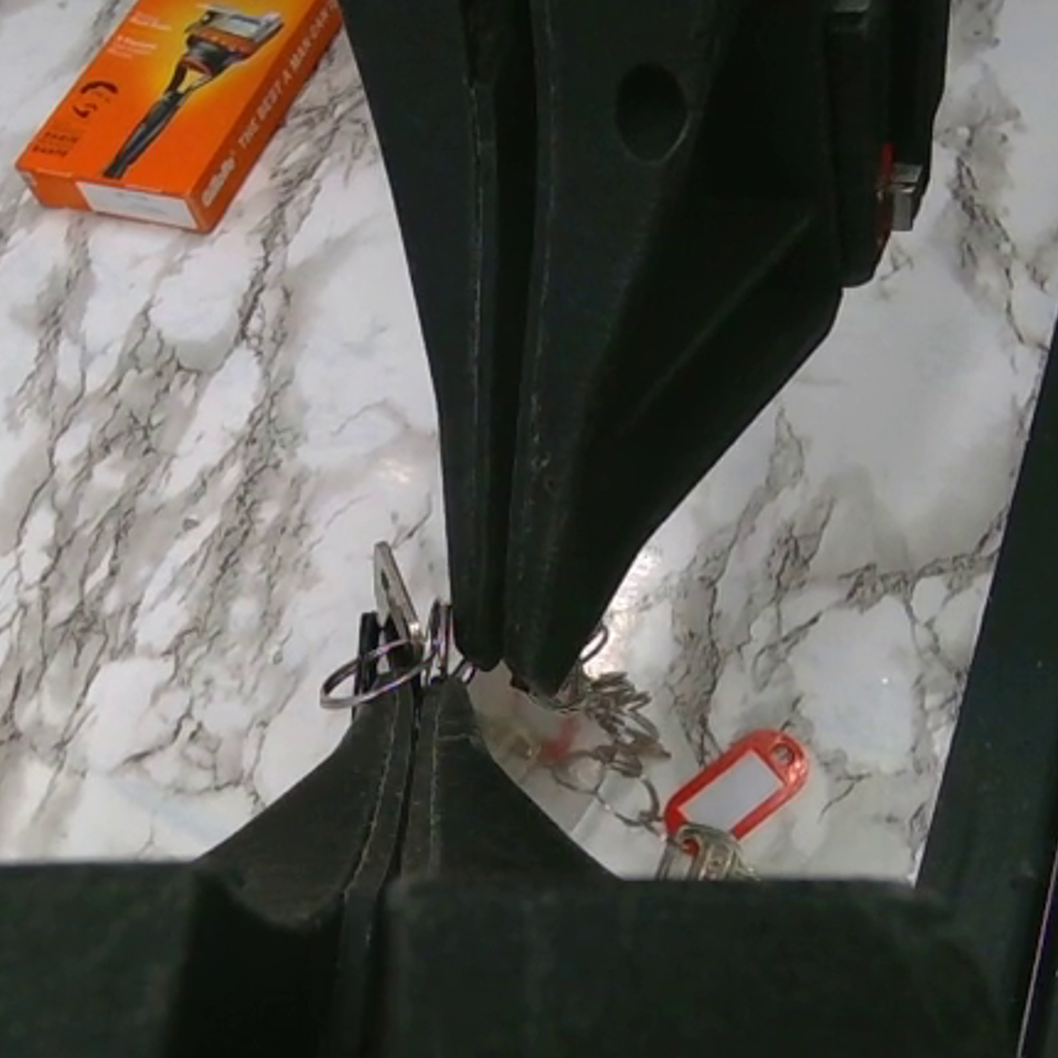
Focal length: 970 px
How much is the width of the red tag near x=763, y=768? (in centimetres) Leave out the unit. 2.1
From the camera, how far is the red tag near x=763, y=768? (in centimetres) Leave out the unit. 29.6
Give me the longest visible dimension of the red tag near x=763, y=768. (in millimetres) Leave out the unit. 39
